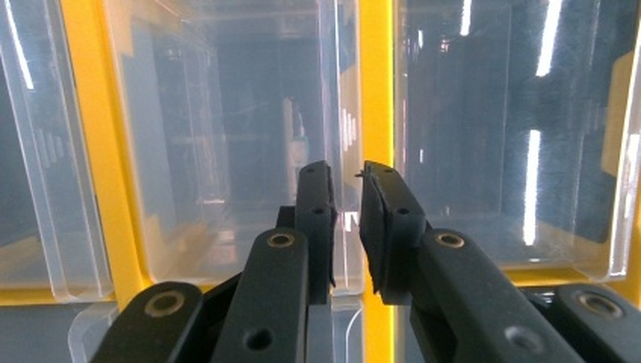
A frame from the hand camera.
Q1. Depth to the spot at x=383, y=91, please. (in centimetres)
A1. ~10.7cm

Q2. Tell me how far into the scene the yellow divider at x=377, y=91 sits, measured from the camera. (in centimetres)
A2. ~10.3cm

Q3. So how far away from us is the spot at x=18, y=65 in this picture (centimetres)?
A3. ~10.4cm

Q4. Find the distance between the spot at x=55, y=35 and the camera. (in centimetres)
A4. ~10.6cm

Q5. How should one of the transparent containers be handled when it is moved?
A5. Grip it gently by its rim

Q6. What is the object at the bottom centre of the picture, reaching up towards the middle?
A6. A black two-fingered gripper

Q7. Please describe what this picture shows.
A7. A black two-fingered gripper is positioned in front of clear plastic bins set between yellow frame bars.

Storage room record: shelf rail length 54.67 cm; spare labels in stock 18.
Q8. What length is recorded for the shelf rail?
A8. The recorded length of the shelf rail is 54.67 cm.

